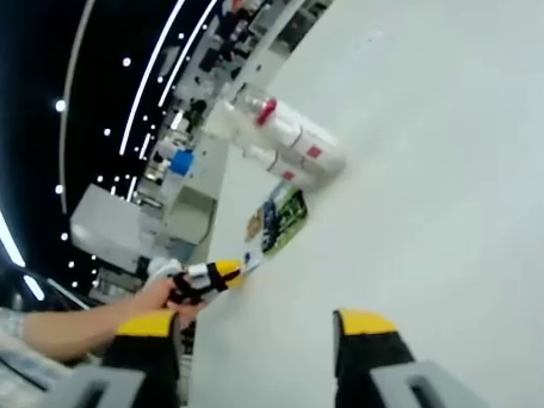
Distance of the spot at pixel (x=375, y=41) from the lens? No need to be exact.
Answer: Around 37 cm.
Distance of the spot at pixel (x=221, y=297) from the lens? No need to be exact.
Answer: Around 51 cm.
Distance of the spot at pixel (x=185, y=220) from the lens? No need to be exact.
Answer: Around 362 cm.
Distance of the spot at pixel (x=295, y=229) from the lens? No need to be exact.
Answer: Around 37 cm.
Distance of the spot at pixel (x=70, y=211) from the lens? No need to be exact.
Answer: Around 359 cm.
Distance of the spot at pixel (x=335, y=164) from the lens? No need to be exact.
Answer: Around 33 cm.
